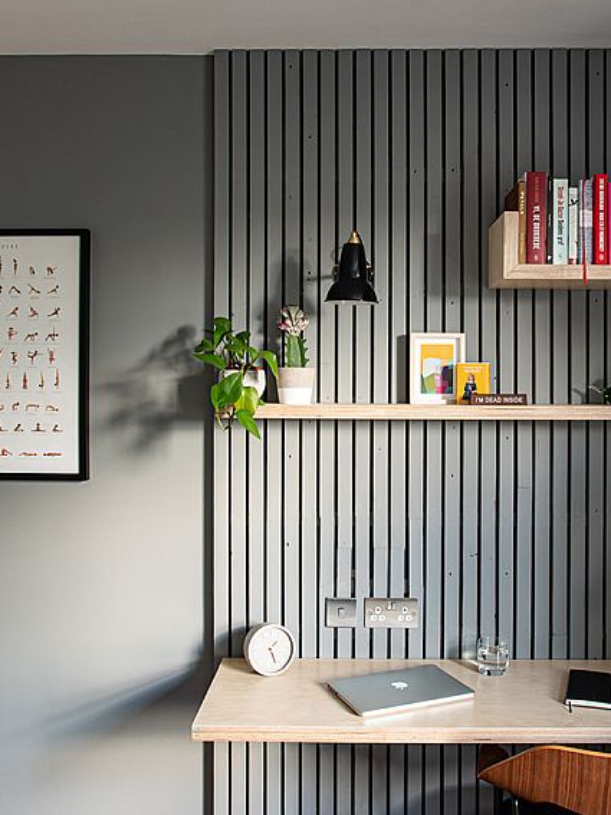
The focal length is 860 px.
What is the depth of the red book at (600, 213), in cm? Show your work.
Endpoints: (599, 173), (600, 264)
True span: about 24.1 cm
Span in pixels = sqrt((600 - 599)^2 + (264 - 173)^2) = 91 px
Distance from the camera = focal length * true span / span in pixels = 860 * 24.1 / 91 = 227.8 cm
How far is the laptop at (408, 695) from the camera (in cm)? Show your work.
Endpoints: (338, 700), (461, 682)
True span: about 31.9 cm
Span in pixels = sqrt((461 - 338)^2 + (700 - 682)^2) = 124 px
Distance from the camera = focal length * true span / span in pixels = 860 * 31.9 / 124 = 221.2 cm
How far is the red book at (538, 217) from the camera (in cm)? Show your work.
Endpoints: (536, 170), (536, 264)
True span: about 24.5 cm
Span in pixels = 264 - 170 = 94 px
Distance from the camera = focal length * true span / span in pixels = 860 * 24.5 / 94 = 224.1 cm
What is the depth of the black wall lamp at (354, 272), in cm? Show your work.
Endpoints: (351, 231), (351, 303)
True span: about 19.1 cm
Span in pixels = 303 - 231 = 72 px
Distance from the camera = focal length * true span / span in pixels = 860 * 19.1 / 72 = 228.1 cm
